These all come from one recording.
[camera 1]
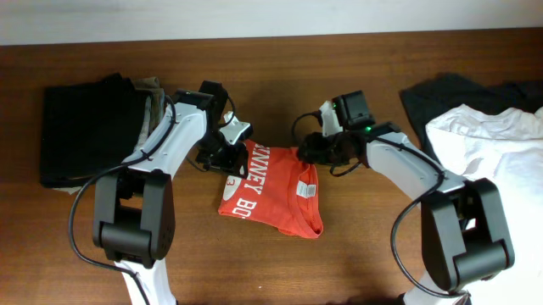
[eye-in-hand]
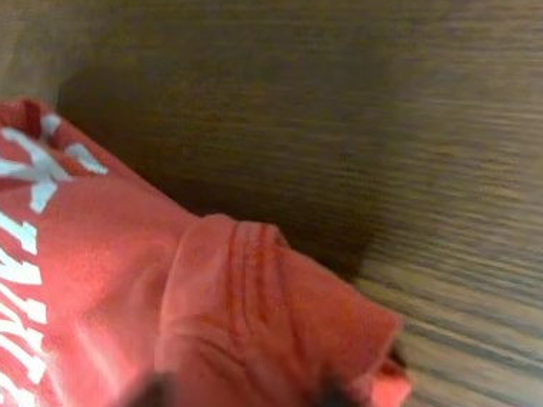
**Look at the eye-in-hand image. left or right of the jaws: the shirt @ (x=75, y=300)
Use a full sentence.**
The shirt @ (x=75, y=300) is positioned to the gripper's left.

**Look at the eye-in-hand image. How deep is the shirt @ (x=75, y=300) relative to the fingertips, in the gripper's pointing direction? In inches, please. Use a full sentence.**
In the gripper's forward direction, the gap from the tips to the shirt @ (x=75, y=300) measures 1.7 inches.

